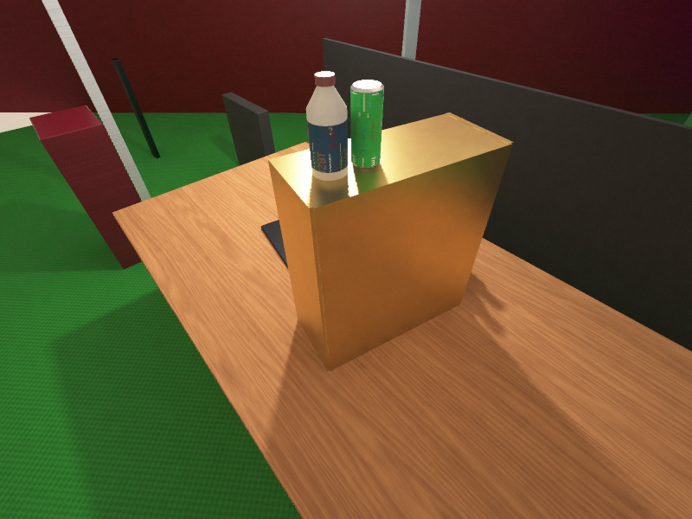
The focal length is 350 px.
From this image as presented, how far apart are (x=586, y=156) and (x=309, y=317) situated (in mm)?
924

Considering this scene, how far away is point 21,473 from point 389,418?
145.4 cm

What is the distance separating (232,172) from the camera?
1.61 meters

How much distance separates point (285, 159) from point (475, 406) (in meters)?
0.69

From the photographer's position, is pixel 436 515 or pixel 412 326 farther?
pixel 412 326

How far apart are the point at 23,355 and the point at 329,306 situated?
180.5cm

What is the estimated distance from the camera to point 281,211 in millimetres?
699

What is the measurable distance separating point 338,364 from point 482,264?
59.4 centimetres

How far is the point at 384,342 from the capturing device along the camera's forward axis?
0.92 meters

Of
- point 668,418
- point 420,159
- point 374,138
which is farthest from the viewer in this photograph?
point 668,418

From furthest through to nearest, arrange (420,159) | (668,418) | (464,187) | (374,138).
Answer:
(668,418) > (464,187) > (420,159) > (374,138)

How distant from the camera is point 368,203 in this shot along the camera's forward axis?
22.90 inches

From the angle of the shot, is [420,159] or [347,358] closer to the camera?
[420,159]

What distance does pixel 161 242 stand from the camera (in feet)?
4.10

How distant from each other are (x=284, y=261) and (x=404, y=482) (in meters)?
0.71

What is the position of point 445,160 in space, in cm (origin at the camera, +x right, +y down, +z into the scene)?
(18.4, -18.2, 63.5)

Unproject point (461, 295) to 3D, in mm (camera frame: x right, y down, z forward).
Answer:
(329, 102, 984)

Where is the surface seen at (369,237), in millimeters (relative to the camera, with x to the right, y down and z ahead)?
(44, -41, 636)

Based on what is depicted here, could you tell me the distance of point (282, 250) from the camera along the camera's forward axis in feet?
3.90

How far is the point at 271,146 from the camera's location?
242.7 cm

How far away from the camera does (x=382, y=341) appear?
912 mm

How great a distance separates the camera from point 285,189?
0.61 metres

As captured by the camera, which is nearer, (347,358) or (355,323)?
(355,323)
